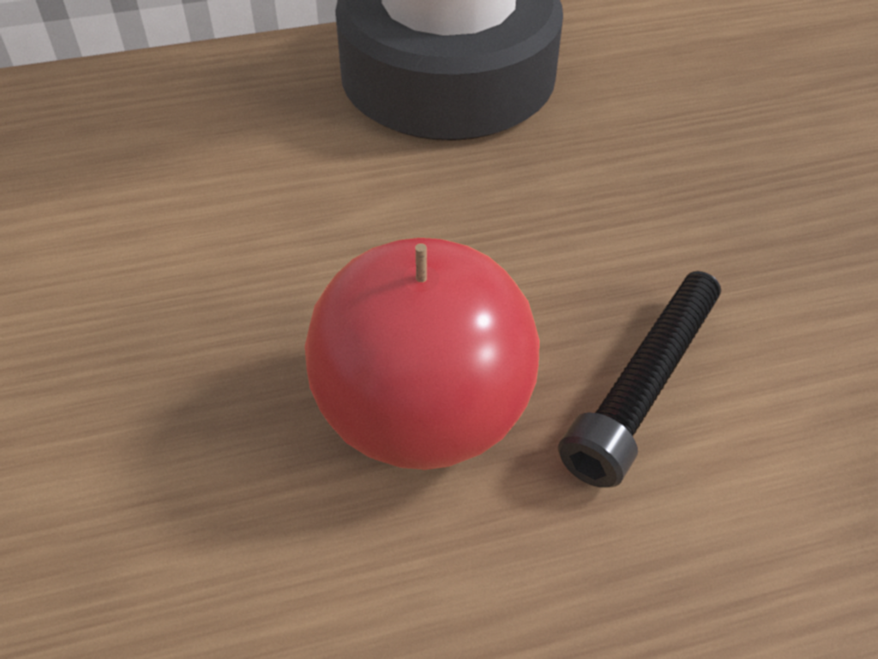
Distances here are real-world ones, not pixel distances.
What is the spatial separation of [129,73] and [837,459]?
29.2 centimetres

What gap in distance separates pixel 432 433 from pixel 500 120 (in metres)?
0.155

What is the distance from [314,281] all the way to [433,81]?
82 millimetres

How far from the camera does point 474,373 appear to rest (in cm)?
20.6

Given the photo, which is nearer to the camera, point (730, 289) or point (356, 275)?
point (356, 275)

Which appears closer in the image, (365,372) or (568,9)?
(365,372)

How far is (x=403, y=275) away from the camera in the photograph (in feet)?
0.696

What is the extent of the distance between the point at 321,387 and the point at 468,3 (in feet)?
0.519

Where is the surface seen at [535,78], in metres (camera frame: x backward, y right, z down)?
(-0.324, 0.034, -0.090)

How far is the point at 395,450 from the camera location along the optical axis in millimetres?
214

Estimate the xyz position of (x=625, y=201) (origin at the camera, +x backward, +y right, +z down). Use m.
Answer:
(-0.312, 0.064, -0.044)

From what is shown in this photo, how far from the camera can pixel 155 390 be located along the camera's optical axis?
0.258m

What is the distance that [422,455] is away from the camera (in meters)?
0.215

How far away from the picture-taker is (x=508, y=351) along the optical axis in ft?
0.692

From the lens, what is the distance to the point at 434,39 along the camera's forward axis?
12.31 inches

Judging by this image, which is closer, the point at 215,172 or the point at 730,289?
the point at 730,289

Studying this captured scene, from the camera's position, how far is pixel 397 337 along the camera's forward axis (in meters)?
0.204
